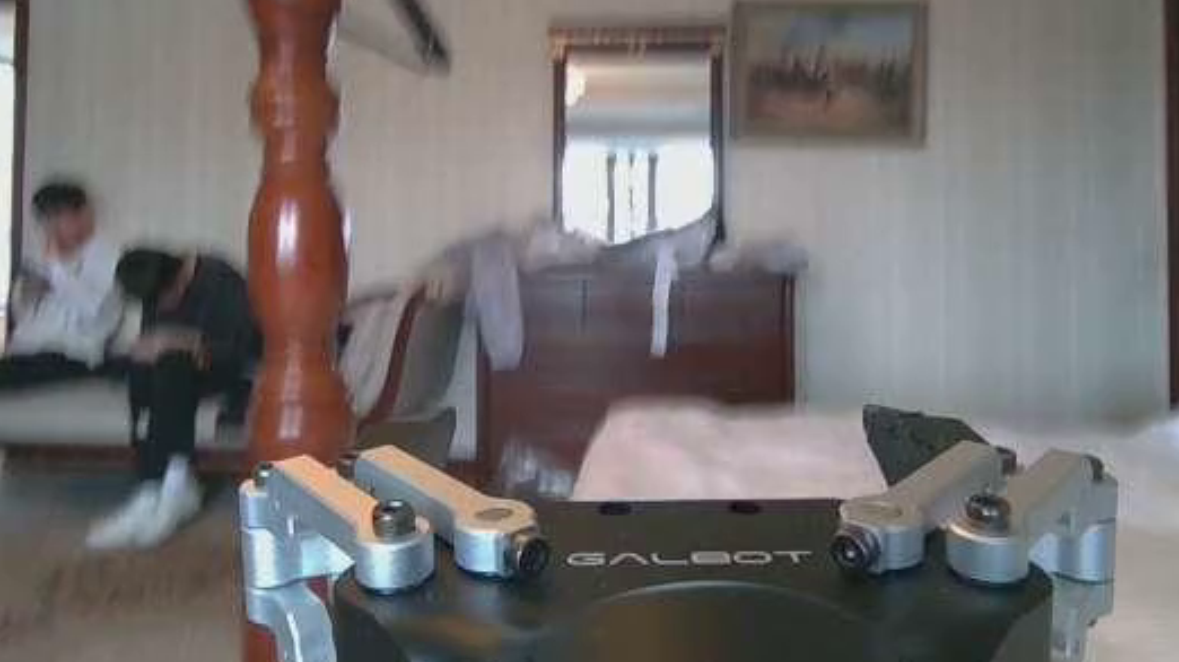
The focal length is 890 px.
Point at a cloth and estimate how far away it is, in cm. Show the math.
Pixel: (75, 319)
Endpoints: (61, 354), (75, 253)
Apparent span = sqrt((75 - 61)^2 + (354 - 253)^2) = 102 px
True span: about 41.6 cm
Depth = focal length * true span / apparent span = 890 * 41.6 / 102 = 363.0 cm
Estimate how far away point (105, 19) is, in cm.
393.1
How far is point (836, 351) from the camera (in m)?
3.698
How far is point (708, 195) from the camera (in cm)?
372.1
